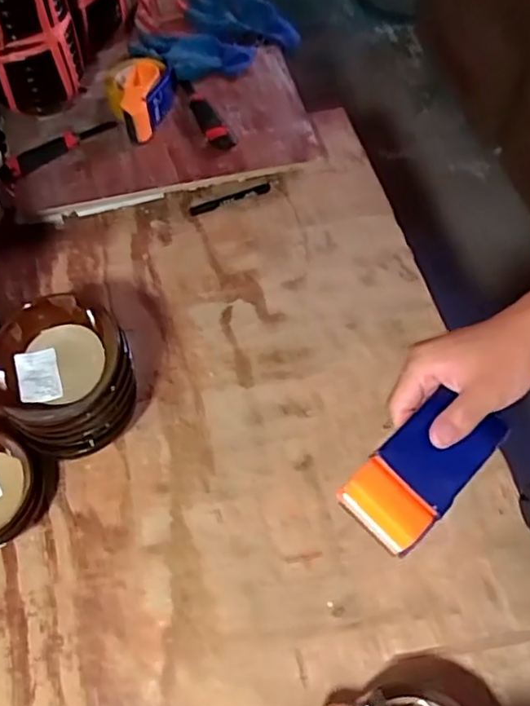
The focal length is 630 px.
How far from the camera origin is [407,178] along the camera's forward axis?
2.166m

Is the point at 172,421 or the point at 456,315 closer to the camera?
the point at 172,421

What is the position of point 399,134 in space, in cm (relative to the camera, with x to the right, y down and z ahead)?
(43.0, -71.7, 216.2)

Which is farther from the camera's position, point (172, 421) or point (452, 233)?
point (452, 233)

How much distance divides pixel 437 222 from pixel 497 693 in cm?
170.7

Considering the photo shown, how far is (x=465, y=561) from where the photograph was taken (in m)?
0.748

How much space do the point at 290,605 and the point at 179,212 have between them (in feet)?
2.056

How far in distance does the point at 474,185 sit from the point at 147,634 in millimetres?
1883

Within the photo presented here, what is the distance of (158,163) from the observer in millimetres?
1023

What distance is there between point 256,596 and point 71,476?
27.9 centimetres

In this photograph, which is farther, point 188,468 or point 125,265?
point 125,265

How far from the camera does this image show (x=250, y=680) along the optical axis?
26.46 inches

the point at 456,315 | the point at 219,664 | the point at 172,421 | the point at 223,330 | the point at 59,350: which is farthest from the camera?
the point at 456,315

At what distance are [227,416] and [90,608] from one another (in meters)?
0.292

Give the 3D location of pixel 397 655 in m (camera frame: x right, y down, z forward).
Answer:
(0.141, 0.331, 0.693)

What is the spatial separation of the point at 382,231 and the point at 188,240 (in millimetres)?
304

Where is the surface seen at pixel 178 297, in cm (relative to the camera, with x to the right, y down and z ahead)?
(-13.4, -8.2, 93.7)

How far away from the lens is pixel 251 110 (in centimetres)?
110.3

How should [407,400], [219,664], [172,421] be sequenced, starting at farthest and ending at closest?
[172,421], [219,664], [407,400]

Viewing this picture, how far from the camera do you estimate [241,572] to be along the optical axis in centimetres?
73.9

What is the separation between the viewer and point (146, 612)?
707 mm

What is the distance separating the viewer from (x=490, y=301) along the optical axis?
2140 mm

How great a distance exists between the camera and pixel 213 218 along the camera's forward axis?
3.349 ft
